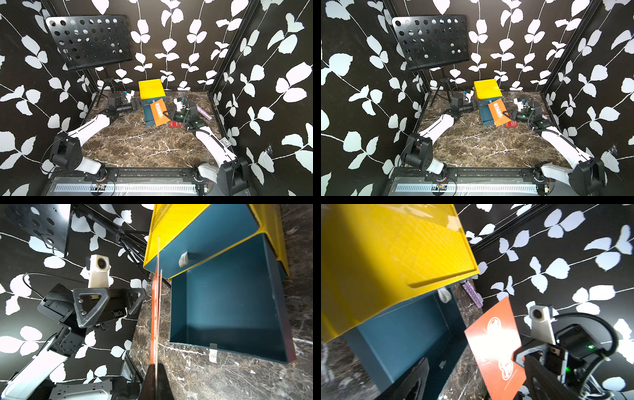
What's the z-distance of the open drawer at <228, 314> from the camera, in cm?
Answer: around 21.5 centimeters
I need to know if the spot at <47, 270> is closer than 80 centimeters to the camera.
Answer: yes
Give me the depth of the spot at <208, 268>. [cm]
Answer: around 27.2 centimeters
